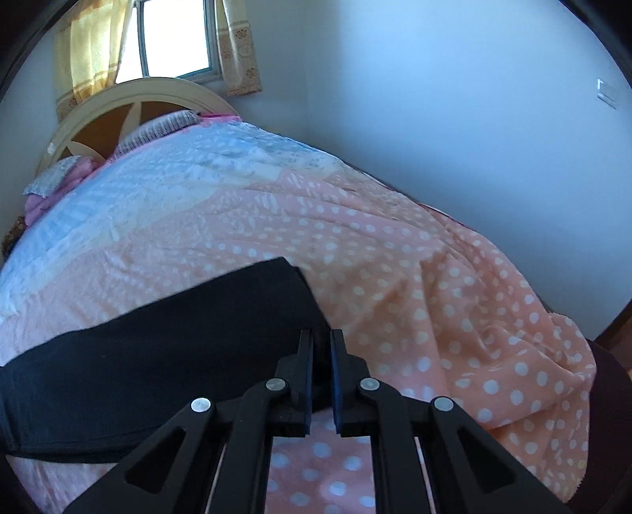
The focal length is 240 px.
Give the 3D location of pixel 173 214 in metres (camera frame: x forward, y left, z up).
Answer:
(0.359, 0.249, 0.100)

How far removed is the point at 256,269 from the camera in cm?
21.4

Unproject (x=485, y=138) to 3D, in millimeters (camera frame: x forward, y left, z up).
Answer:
(738, -713, 568)

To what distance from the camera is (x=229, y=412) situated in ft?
0.22

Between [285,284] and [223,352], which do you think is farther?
[285,284]

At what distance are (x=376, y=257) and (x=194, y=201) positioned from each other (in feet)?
1.09

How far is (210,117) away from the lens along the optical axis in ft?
4.10

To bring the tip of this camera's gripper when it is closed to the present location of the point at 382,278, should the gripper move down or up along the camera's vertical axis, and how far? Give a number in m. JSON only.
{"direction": "up", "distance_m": 0.031}

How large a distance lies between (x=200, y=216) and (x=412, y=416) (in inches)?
14.36

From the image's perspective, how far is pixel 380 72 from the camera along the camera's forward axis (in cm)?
99.2

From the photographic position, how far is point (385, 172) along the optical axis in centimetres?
136.8

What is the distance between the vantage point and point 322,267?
0.741 ft

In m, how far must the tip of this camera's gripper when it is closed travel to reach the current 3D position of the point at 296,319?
0.05

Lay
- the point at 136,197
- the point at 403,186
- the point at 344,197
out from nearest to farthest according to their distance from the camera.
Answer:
the point at 344,197, the point at 136,197, the point at 403,186

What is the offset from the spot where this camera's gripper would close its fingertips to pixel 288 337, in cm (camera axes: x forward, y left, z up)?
(3.3, 2.1, -0.8)

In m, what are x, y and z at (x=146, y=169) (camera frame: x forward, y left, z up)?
(0.620, 0.581, 0.350)

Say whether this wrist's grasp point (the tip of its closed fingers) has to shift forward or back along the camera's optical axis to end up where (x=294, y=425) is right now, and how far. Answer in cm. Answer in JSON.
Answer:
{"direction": "back", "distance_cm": 6.6}

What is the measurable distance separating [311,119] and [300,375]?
82.60 inches

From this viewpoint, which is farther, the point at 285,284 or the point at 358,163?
the point at 358,163

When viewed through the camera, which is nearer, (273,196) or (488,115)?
(273,196)

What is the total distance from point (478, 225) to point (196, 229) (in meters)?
1.16

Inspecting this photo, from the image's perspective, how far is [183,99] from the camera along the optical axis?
46.18 inches

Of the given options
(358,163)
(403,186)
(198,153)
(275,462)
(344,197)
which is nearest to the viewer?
(275,462)

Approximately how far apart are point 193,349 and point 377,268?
0.563 ft

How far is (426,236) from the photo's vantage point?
0.23 meters

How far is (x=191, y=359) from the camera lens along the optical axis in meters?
0.15

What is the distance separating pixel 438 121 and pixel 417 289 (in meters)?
1.14
